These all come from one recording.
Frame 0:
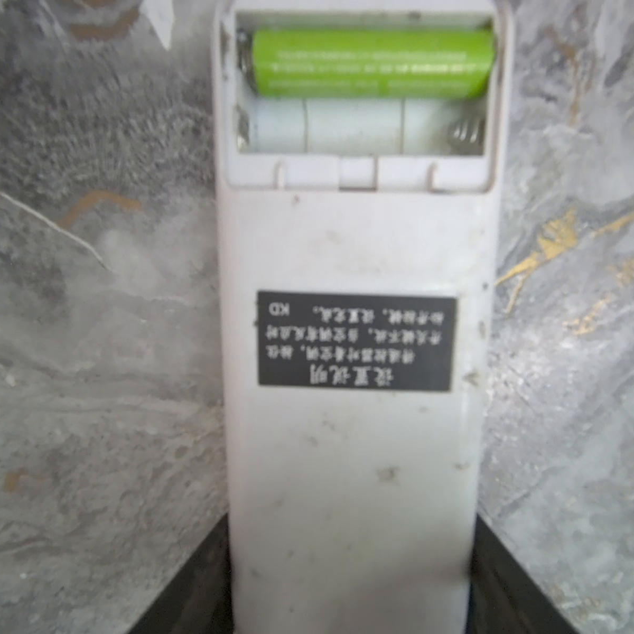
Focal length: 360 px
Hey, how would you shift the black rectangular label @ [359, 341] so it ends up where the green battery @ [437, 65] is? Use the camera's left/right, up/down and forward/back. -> right by 0.014 m, then up by 0.046 m, then back by 0.004 m
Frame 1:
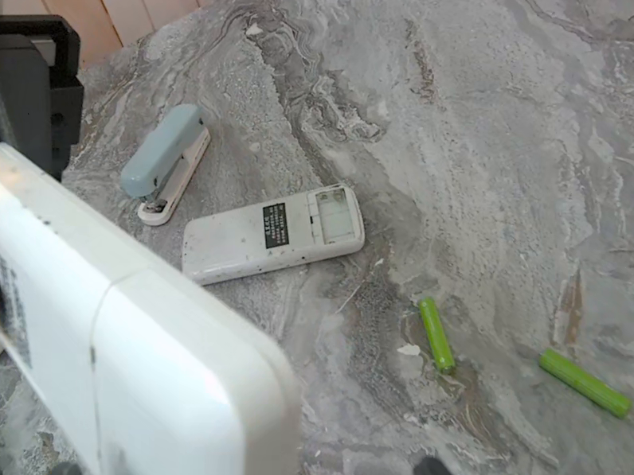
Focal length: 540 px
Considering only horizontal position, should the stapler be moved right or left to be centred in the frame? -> right
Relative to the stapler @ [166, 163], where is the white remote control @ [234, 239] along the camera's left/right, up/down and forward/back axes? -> right by 0.056 m, then down by 0.054 m, then back by 0.045 m
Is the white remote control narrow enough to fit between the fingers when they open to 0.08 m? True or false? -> true
